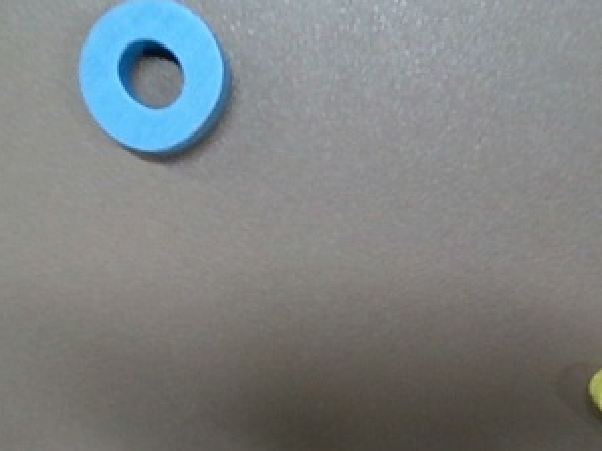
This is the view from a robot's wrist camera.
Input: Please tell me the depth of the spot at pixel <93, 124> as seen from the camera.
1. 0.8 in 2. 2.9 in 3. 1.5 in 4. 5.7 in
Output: 4
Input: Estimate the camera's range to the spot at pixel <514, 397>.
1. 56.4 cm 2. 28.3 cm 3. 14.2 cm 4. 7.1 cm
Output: 3
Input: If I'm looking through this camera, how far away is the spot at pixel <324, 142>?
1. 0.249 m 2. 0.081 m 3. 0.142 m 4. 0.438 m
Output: 3
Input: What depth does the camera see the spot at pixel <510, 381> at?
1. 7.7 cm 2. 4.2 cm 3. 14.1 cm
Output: 3
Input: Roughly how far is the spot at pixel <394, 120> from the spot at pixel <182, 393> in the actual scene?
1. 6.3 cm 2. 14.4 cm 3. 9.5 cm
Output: 1
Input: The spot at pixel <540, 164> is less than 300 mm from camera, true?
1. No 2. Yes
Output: 2
